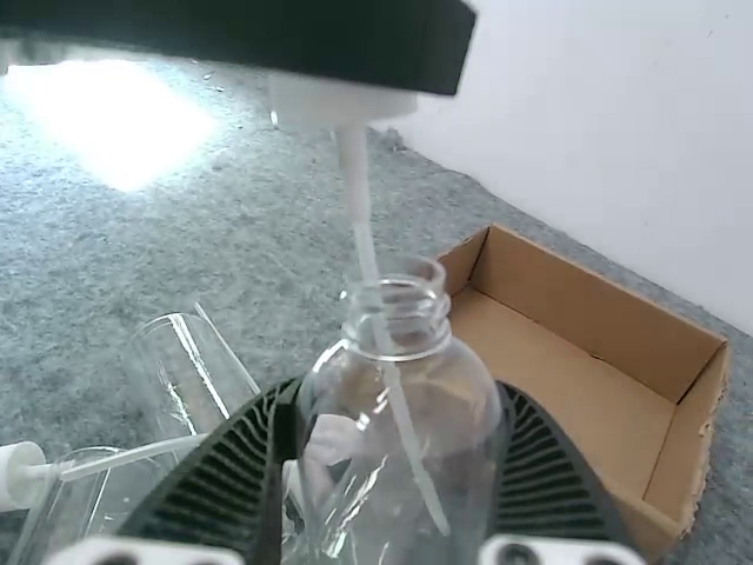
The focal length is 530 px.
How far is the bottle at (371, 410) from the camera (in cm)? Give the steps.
Physical span ≈ 4.1 cm
Edges: (298, 410), (500, 410)
Apparent span = 500 - 298 = 202 px
Depth = focal length * physical span / apparent span = 530 * 4.1 / 202 = 10.8 cm
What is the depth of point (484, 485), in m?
0.103
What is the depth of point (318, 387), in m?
0.109
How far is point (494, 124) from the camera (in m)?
0.570
